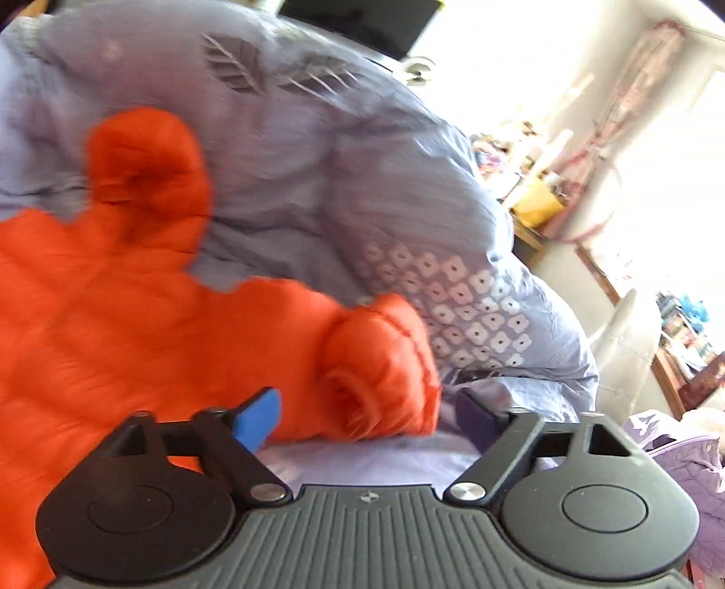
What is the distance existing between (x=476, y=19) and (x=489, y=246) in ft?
7.02

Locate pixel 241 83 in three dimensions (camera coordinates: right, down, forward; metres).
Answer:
(-0.136, -0.238, 0.291)

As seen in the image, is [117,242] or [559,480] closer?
[559,480]

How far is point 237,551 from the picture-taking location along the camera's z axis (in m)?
0.04

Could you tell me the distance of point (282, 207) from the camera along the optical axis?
39.2 centimetres

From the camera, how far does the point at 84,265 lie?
0.862ft

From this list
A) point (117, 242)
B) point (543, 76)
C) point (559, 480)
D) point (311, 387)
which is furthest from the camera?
point (543, 76)

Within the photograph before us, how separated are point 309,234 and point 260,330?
0.693ft

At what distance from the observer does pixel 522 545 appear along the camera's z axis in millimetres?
41

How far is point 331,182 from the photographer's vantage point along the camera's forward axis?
366 mm

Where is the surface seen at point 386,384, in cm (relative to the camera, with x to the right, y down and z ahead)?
(1.0, 4.8, 21.7)

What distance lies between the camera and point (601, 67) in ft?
5.14

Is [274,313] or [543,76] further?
[543,76]

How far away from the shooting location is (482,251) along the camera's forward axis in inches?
13.08

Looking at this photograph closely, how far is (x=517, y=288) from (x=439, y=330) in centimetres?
9.7

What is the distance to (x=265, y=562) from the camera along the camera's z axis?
3.9 centimetres

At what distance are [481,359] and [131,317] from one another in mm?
347

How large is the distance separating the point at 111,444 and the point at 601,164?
2.70 m

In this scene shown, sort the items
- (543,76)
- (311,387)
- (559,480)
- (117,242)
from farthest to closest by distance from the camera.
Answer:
(543,76) > (117,242) > (311,387) > (559,480)

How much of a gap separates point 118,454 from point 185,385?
189 millimetres

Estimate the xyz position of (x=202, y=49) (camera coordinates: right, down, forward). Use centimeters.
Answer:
(-18.4, -28.4, 26.5)

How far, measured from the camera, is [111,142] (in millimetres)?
274
